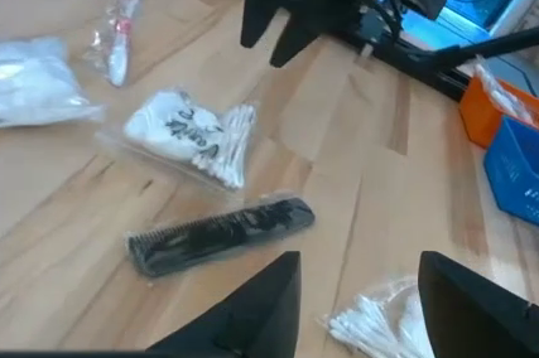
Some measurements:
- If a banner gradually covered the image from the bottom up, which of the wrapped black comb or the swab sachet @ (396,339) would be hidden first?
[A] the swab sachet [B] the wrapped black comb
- [A] the swab sachet
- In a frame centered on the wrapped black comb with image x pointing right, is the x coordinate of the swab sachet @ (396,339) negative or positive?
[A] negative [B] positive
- [B] positive
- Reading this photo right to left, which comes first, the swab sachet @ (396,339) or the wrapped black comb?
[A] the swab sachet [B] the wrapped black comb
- [A] the swab sachet
